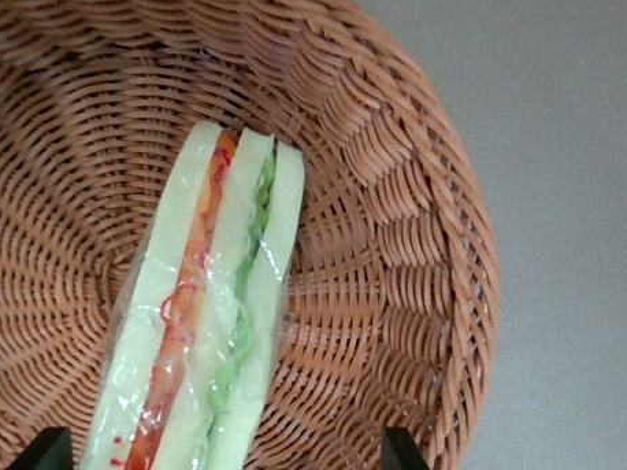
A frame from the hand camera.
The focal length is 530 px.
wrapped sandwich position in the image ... (x=201, y=359)
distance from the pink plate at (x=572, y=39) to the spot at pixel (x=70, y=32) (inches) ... not in the image
